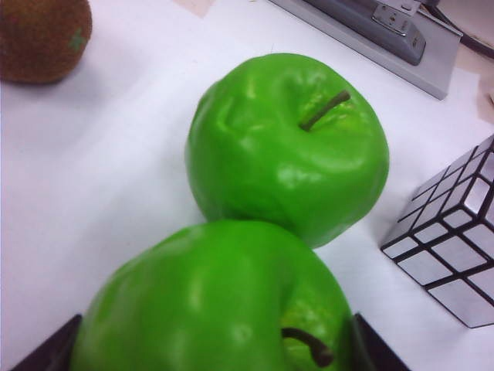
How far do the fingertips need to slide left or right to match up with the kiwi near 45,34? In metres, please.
0.080 m to the left.
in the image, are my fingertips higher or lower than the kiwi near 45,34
Lower.
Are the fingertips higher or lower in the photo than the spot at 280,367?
Higher.
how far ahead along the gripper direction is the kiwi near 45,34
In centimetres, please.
Approx. 9.5 cm.
